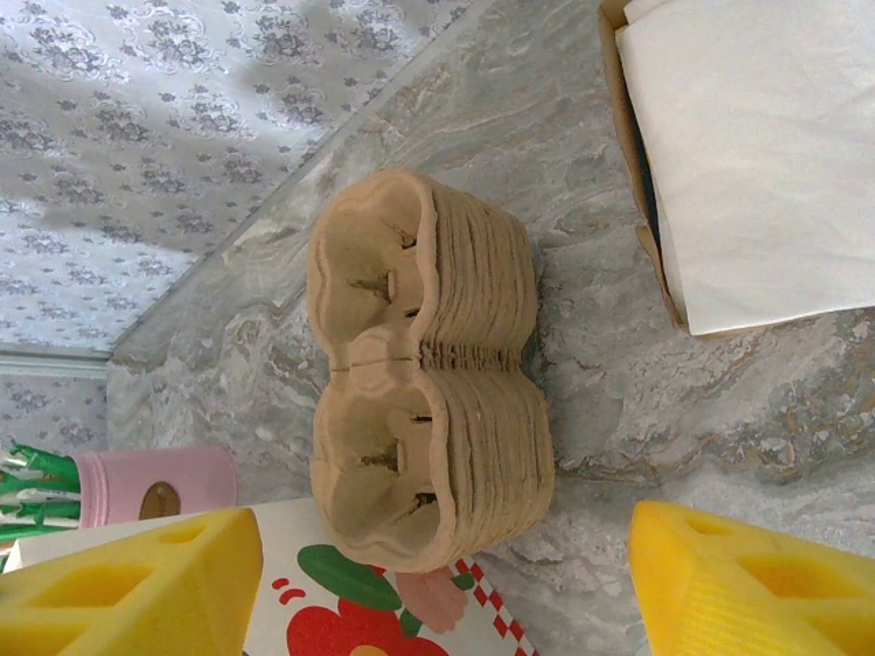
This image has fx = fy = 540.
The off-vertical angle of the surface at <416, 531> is 27 deg.
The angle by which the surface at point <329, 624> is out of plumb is 2 deg.
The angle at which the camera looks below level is 49 deg.
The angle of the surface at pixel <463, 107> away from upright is 90 deg.
